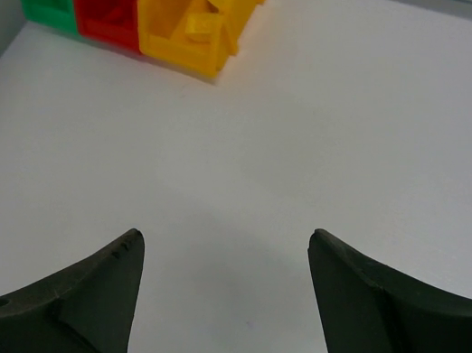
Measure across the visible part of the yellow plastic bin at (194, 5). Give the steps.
True size ≈ 14.4 cm
Edges: (138, 19), (248, 19)
Size in pixels = 248 - 138 = 110 px
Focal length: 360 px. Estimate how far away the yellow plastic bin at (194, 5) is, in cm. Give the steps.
Distance from the camera = focal length × true size / size in pixels = 360 × 14.4 / 110 = 47.1 cm
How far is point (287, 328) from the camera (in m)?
0.36
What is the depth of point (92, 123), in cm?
50.7
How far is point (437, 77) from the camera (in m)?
0.41
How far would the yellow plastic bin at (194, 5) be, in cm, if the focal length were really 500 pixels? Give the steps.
Distance from the camera = focal length × true size / size in pixels = 500 × 14.4 / 110 = 65.5 cm
